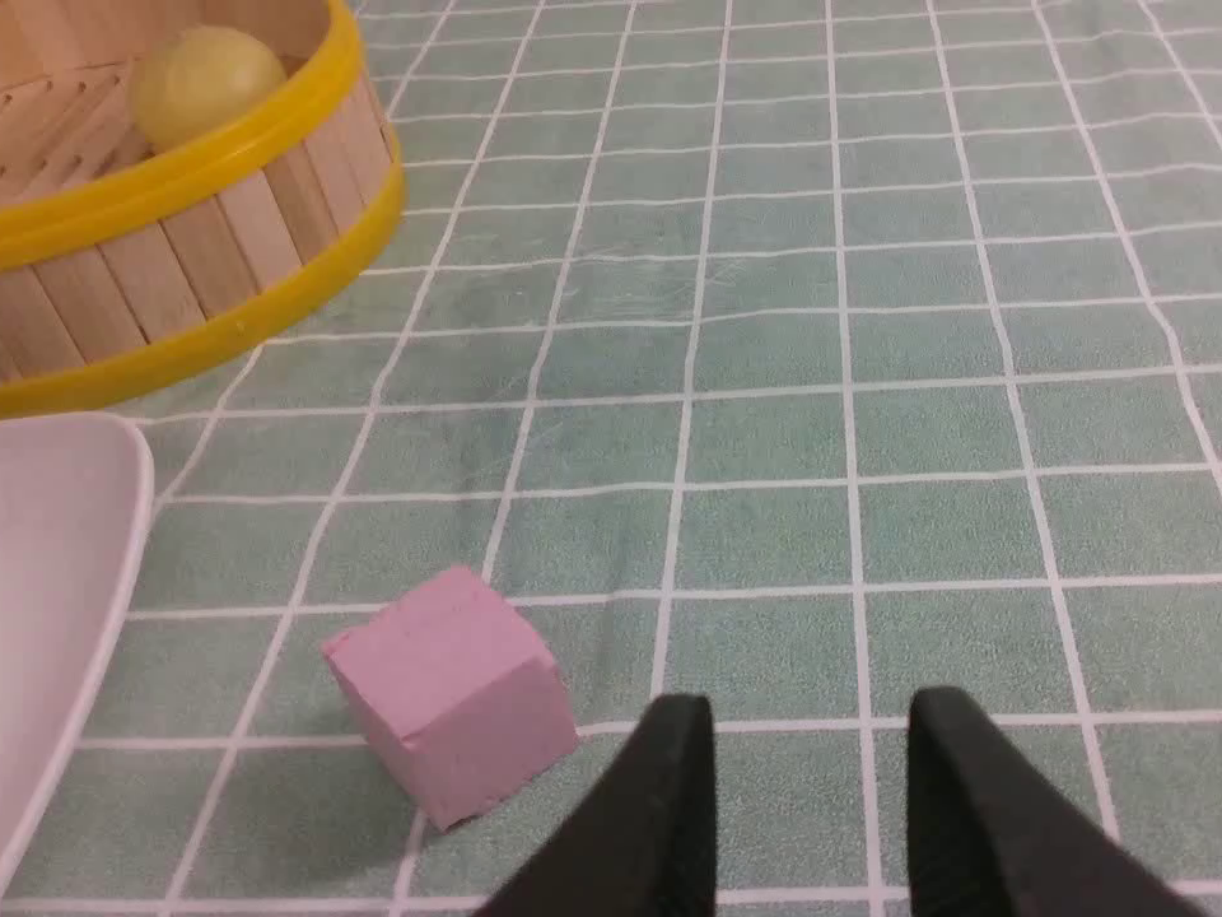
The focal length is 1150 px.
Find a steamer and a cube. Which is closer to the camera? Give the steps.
Steamer: at (150, 280), depth ~ 35.7 cm
Cube: at (448, 694), depth ~ 22.9 cm
Comparison: 22.9 < 35.7
Answer: cube
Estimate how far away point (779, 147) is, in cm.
46.6
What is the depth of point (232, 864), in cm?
24.5
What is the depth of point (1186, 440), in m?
0.32
